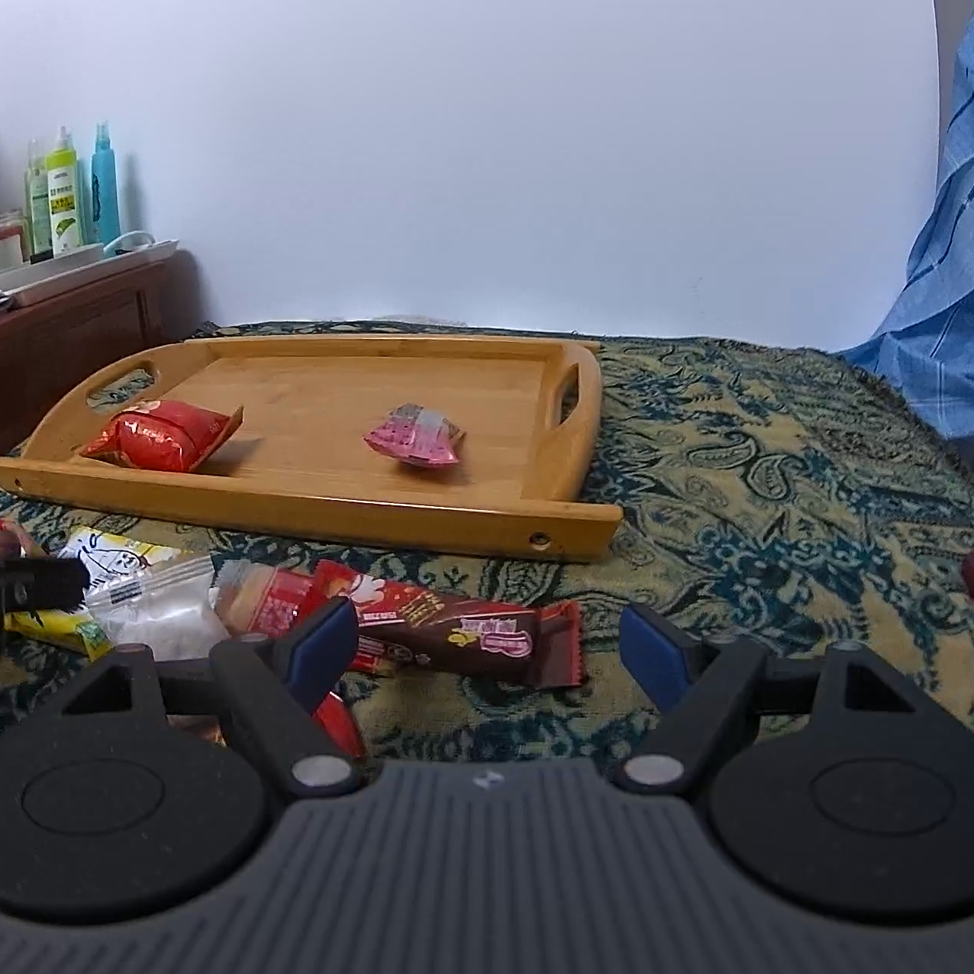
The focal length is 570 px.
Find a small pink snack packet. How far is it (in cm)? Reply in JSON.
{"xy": [418, 437], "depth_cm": 26.6}
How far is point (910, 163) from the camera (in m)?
0.496
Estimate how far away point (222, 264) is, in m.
0.679
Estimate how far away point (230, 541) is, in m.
0.243
